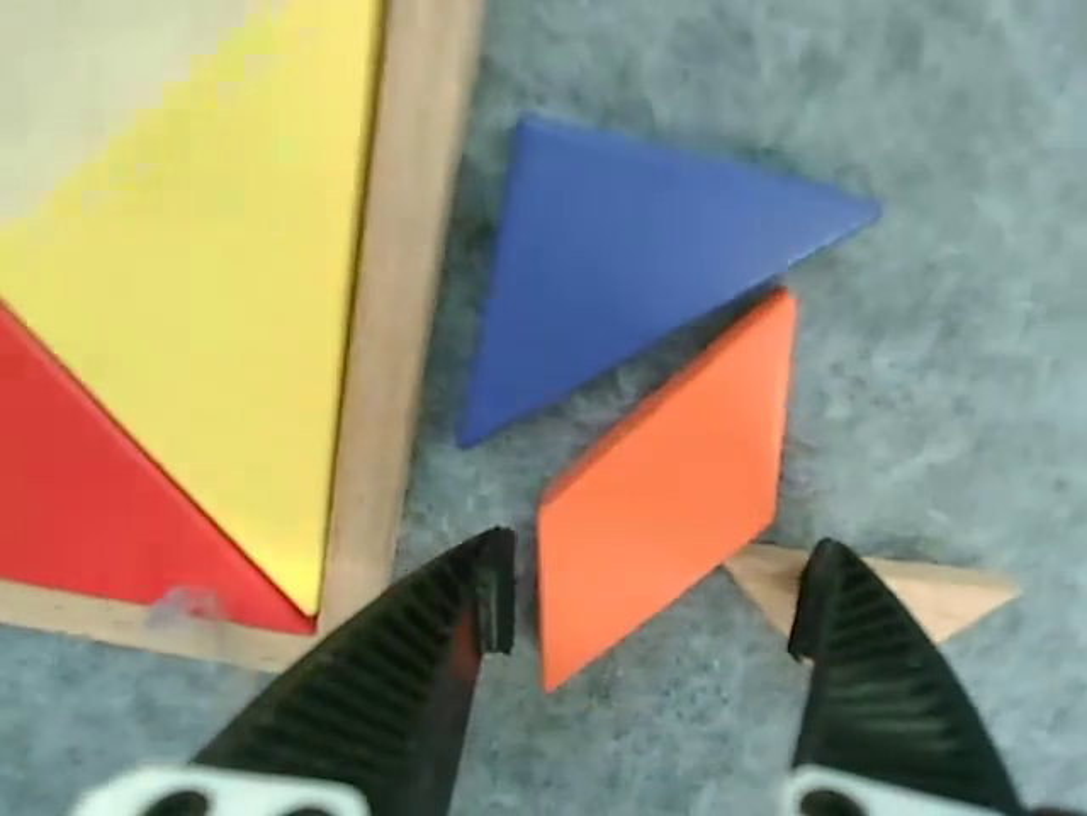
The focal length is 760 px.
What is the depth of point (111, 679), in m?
0.14
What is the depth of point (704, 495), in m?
0.11
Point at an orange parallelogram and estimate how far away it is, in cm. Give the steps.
Position in the image: (671, 485)
Endpoints: (613, 429), (725, 559)
Size in the image = sqrt((725 - 613)**2 + (559 - 429)**2) = 172 px
Actual size ~ 2.6 cm
Depth = focal length * actual size / size in the image = 760 * 2.6 / 172 = 11.5 cm
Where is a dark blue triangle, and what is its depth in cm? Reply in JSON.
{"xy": [629, 262], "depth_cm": 10.0}
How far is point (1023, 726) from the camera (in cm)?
14.1
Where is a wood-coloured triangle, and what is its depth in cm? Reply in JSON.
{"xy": [938, 597], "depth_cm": 12.0}
